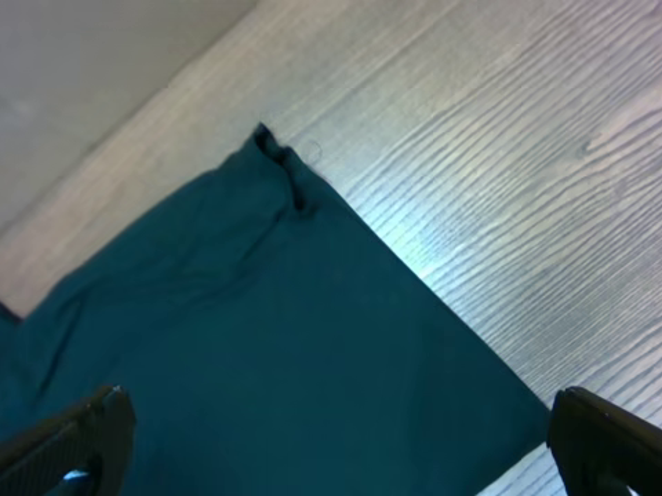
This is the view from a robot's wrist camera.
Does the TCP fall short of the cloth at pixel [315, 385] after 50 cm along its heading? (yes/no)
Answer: no
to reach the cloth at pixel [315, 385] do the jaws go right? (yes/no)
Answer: no
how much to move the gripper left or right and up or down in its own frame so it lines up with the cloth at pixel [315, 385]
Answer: 2.8 cm left, then 24.9 cm down
